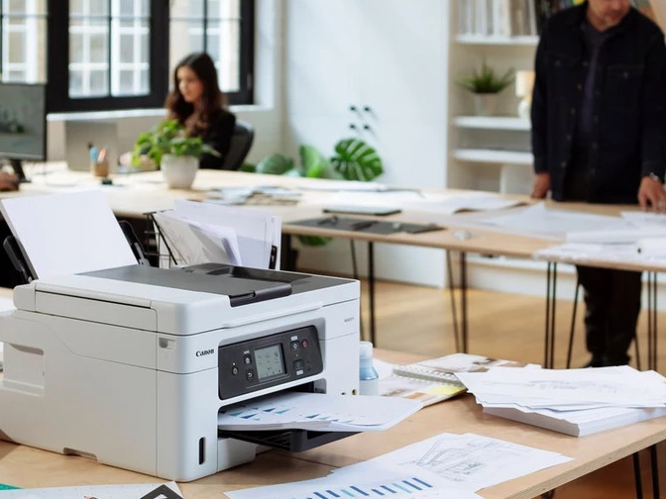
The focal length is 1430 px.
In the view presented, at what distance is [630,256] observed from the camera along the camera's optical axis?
3697 millimetres

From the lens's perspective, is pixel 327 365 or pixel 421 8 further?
pixel 421 8

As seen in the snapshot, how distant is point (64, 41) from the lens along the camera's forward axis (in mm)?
6822

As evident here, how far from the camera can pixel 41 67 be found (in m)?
6.79

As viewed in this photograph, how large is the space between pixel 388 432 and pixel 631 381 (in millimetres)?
456

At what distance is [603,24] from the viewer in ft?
15.9

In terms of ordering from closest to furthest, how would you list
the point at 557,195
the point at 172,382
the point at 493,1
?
the point at 172,382, the point at 557,195, the point at 493,1

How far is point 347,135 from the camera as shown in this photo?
7623 millimetres

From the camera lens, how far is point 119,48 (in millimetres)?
7179

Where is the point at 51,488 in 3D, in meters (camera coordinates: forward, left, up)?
(1.88, 0.36, -0.31)

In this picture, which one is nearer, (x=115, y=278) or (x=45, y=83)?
(x=115, y=278)

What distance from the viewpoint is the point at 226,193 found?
17.1 feet

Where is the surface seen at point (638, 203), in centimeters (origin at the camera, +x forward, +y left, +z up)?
(492, -106, 16)

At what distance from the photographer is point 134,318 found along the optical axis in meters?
1.88

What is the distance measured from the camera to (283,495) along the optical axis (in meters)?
1.85

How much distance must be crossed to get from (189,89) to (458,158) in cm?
157

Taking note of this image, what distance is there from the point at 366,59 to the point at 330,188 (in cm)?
212

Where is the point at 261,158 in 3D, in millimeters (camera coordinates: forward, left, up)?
(7797, 386, 490)

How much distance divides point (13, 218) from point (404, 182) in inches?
208

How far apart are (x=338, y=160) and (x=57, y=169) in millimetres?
1721

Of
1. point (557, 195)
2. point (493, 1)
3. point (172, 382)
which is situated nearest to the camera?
point (172, 382)

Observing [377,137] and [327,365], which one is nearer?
[327,365]

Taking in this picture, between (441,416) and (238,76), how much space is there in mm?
5758
